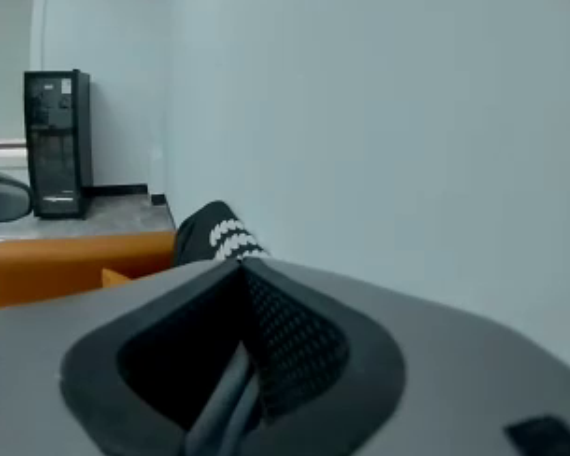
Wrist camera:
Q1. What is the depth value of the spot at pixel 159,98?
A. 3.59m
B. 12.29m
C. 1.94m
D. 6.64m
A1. C

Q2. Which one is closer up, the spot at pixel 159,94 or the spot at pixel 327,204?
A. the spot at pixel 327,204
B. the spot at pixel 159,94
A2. A

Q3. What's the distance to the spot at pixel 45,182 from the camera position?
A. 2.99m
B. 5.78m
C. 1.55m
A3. C

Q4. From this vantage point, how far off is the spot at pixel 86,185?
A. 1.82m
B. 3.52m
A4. A

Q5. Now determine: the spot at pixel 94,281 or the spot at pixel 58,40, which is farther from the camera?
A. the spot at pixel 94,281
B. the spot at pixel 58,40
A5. B

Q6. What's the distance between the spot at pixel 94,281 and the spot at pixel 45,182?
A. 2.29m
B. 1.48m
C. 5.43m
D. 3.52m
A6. B

